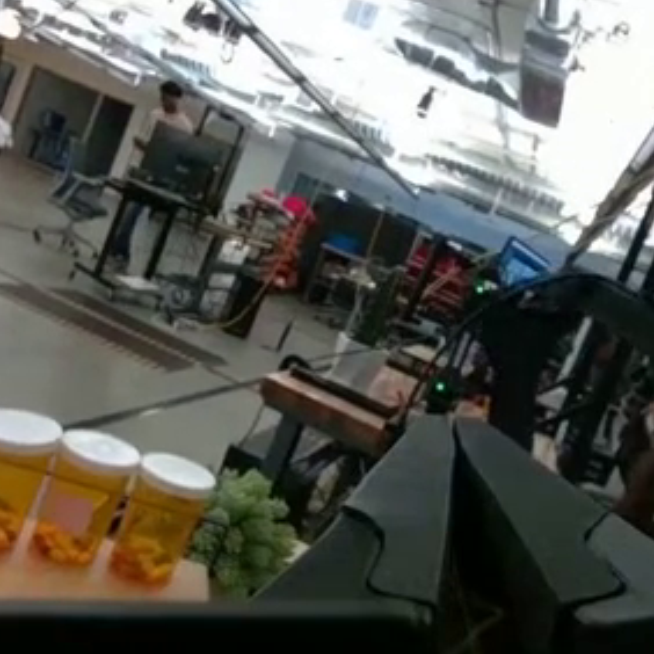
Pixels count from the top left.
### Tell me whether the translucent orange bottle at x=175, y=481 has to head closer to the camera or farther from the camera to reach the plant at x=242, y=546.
farther

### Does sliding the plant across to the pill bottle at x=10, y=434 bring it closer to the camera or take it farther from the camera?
closer

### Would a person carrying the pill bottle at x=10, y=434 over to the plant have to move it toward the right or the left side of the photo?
right

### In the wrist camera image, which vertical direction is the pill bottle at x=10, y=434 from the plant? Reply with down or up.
up

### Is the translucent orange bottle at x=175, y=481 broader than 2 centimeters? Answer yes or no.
yes

